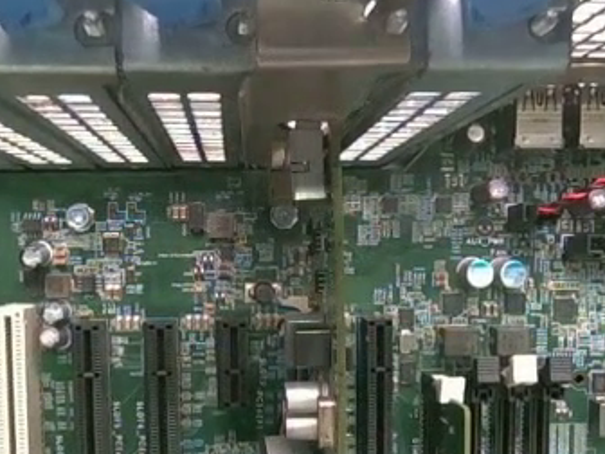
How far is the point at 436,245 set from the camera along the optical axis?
0.210 m

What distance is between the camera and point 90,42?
97mm

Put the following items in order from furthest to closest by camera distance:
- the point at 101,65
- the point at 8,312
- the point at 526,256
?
the point at 526,256, the point at 8,312, the point at 101,65

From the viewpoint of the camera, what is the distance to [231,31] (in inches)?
3.90

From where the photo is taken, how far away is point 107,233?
202mm

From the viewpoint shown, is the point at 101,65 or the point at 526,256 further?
the point at 526,256

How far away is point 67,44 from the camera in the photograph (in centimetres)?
9.7

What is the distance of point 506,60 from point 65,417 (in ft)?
0.513

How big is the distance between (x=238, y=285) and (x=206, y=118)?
81mm

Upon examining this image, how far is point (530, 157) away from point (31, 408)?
0.522 ft

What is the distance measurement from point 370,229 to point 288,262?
0.083 feet

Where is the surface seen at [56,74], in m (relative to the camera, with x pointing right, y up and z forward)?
(-0.034, 0.021, 0.099)

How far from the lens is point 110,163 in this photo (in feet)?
0.629

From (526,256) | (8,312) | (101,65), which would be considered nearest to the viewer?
(101,65)

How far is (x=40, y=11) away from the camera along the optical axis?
0.090m

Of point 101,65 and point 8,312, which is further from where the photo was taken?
point 8,312

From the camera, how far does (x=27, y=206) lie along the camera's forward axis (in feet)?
0.656

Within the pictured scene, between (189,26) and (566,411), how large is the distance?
0.556 ft

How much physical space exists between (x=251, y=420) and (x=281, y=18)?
135mm

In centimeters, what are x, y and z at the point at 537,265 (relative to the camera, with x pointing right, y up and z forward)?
(6.9, -1.2, 21.3)

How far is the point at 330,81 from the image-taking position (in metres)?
0.106

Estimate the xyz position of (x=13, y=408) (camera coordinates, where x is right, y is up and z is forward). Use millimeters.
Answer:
(-80, -50, 187)

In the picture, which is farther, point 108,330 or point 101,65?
point 108,330
